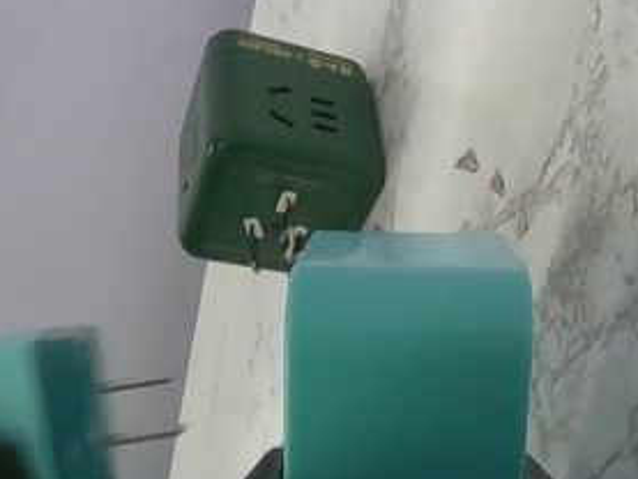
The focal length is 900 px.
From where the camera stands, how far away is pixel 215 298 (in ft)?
1.749

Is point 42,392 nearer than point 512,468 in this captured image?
No

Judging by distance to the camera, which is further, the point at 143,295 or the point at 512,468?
the point at 143,295

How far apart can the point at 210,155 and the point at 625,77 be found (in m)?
0.139

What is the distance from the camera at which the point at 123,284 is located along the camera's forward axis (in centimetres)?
61.7

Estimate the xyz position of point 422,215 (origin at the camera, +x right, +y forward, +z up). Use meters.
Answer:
(0.030, 0.260, 0.007)

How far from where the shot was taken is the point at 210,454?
48.2 cm

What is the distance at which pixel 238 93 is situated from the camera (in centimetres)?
28.9

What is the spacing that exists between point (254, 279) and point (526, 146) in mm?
253

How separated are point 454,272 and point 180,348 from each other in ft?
1.769

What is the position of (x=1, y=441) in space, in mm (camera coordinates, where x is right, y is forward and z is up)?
(-66, 192, -42)

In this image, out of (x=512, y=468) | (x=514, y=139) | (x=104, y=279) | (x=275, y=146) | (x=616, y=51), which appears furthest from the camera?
(x=104, y=279)

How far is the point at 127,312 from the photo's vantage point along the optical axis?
0.622 metres

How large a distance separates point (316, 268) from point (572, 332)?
0.265 ft

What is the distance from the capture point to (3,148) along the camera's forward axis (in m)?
0.585

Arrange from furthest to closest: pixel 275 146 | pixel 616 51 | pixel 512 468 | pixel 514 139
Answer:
pixel 275 146 → pixel 514 139 → pixel 616 51 → pixel 512 468

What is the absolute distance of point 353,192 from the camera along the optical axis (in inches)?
11.52

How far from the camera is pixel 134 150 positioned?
1.982ft

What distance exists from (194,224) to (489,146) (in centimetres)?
11.1

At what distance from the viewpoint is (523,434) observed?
0.109m

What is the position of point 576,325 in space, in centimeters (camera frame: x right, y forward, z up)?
(5.1, 17.4, -1.7)

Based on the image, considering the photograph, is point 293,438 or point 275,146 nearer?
point 293,438

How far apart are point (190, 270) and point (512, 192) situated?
1.433ft
